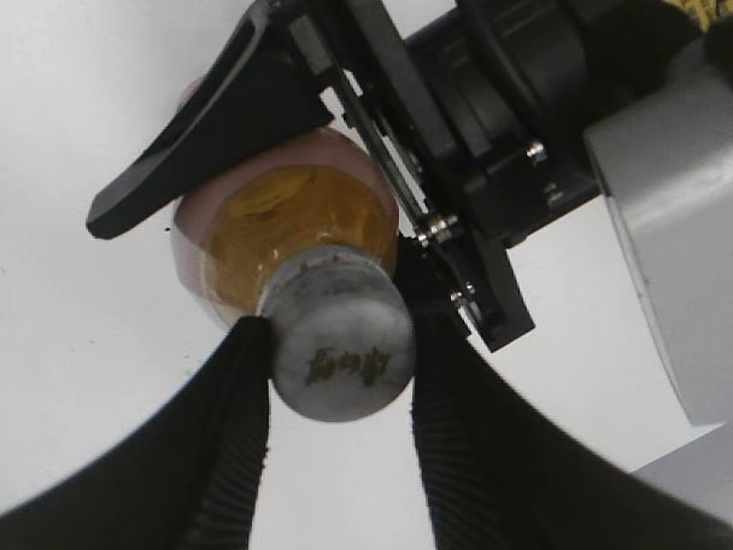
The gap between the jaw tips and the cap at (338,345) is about 1.4 centimetres.
